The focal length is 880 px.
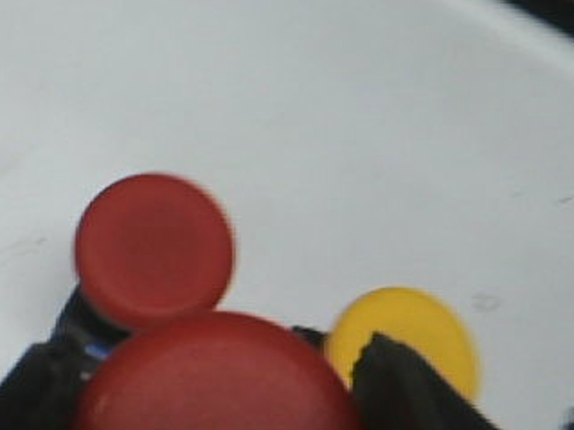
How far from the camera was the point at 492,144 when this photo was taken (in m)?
0.333

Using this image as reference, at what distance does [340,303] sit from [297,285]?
0.016 m

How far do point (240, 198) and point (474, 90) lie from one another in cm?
10.4

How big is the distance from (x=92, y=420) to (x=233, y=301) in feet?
0.581

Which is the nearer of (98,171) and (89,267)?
(89,267)

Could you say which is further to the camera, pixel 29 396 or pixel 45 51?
pixel 45 51

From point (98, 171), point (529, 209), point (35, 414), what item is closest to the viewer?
point (35, 414)

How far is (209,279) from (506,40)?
0.197 m

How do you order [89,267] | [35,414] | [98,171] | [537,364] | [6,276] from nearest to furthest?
1. [35,414]
2. [89,267]
3. [6,276]
4. [98,171]
5. [537,364]

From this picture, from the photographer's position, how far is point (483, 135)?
0.333 meters

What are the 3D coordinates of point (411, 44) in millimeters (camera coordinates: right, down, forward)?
(47, -65, 337)

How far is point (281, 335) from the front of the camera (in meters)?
0.115

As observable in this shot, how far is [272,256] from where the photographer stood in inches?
11.53

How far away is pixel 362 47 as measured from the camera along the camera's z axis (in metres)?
0.331

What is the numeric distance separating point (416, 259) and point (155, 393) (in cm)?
20.9

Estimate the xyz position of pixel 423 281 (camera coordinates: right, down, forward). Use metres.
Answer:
(0.046, 0.023, 0.306)

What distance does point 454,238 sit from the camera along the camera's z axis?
31.5 centimetres

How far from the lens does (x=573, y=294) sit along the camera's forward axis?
321 mm

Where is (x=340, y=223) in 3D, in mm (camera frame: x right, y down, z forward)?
(18, 3, 304)

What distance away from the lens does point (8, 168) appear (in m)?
0.276

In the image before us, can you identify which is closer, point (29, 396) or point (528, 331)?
point (29, 396)

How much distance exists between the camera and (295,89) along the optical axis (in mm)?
317

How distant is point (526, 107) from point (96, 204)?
19.9 centimetres
